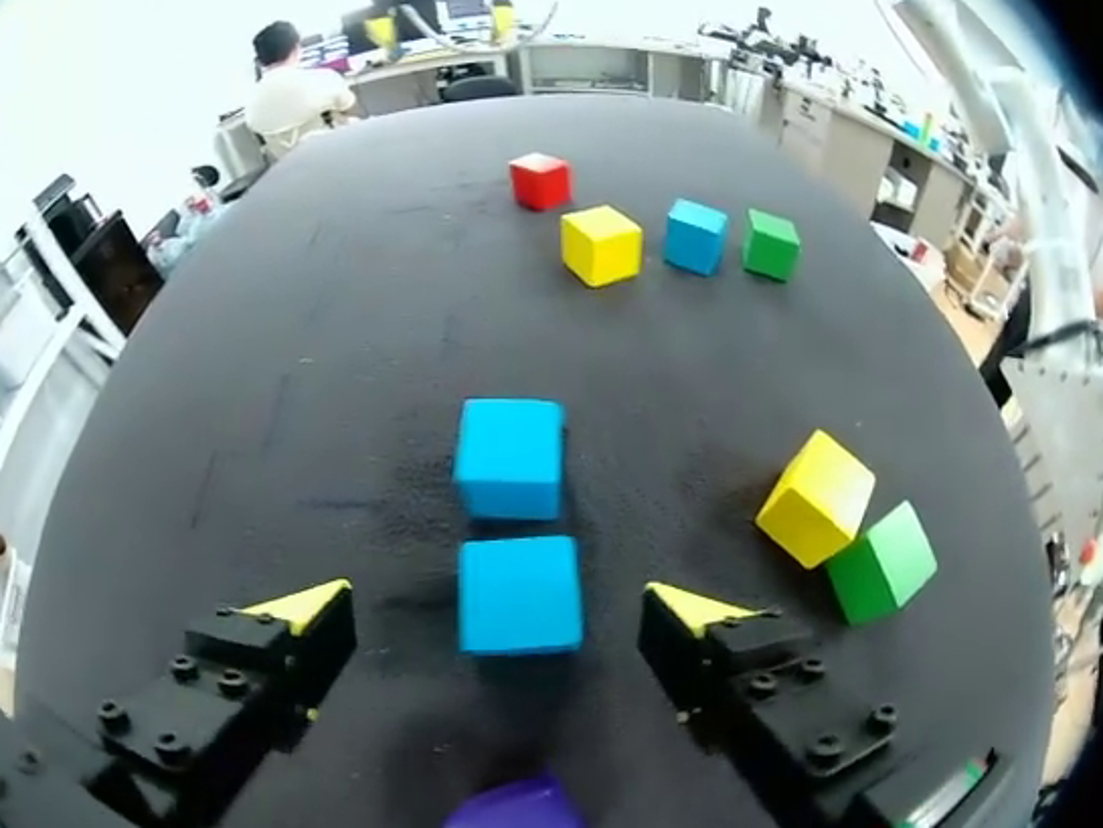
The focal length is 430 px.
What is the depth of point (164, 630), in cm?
12.9
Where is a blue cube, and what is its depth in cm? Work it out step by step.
Pixel: (519, 584)
Edge pixels: (460, 598), (580, 594)
Size in the image = √((580 − 460)² + (598 − 594)²) = 120 px
Real size ≈ 3.1 cm
Depth = focal length × real size ÷ size in the image = 430 × 3.1 ÷ 120 = 11.1 cm
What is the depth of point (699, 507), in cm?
14.2
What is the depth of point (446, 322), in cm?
20.8
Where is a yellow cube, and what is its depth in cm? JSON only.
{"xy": [600, 239], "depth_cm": 19.0}
